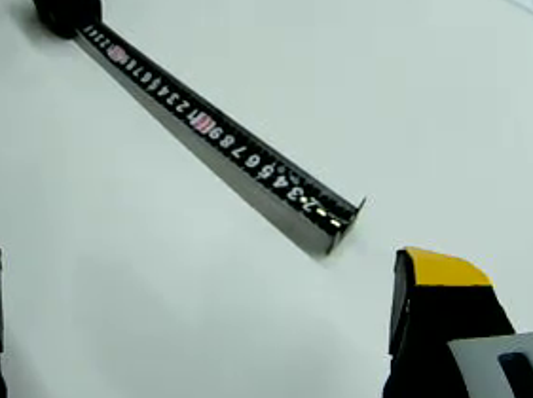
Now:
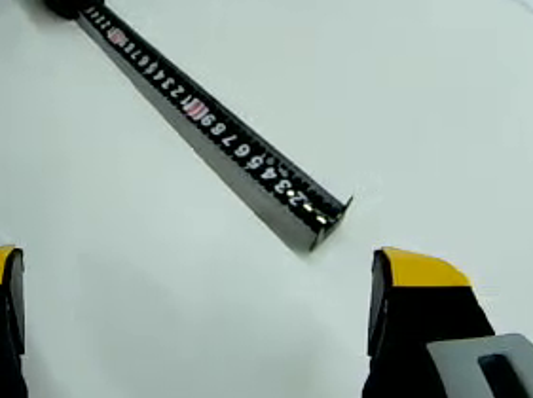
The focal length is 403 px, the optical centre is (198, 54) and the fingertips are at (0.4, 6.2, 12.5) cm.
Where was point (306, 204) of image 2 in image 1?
[319, 209]
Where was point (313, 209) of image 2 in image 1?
[327, 213]
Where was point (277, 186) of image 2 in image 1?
[290, 194]
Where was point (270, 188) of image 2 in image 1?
[283, 196]
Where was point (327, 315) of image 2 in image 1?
[339, 316]
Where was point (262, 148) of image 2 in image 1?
[272, 158]
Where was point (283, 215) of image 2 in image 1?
[298, 221]
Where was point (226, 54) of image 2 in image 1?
[227, 66]
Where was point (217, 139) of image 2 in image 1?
[226, 151]
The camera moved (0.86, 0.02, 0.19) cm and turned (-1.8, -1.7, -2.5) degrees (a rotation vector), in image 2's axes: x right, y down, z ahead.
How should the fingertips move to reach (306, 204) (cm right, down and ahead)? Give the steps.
Match in image 1: (319, 209)
Lens distortion: too large to triangulate
Depth by eye ≈ 17.2 cm
Right of the camera ≈ 5.0 cm
Down from the camera ≈ 6.9 cm
Offset = (right, down, depth) - fingertips = (5.0, 6.9, 17.2) - (0.4, 6.2, 12.5) = (4.6, 0.7, 4.7) cm
Between the fingers? no
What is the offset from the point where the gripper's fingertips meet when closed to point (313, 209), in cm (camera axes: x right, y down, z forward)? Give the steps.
Match in image 1: (327, 213)
Lens distortion: large, but it mostly cancels out here
Without the rotation = (327, 213) rotated by (1.8, 1.7, 2.5) degrees = (332, 206)
Disparity in x = 332 - 313 = 19 px
Pixels from centre = 332 - 198 = 134 px
Depth = (focal length × move right - pixels from centre × move ahead) / disparity = (403 × 0.86 - 134 × 0.19) / 19 = (346.58 - 25.46) / 19 = 321.12 / 19 = 16.9 cm
Right of the camera ≈ 5.3 cm
Down from the camera ≈ 7.1 cm
Offset = (right, down, depth) - fingertips = (5.3, 7.1, 16.9) - (0.4, 6.2, 12.5) = (4.9, 0.9, 4.4) cm
Between the fingers? no
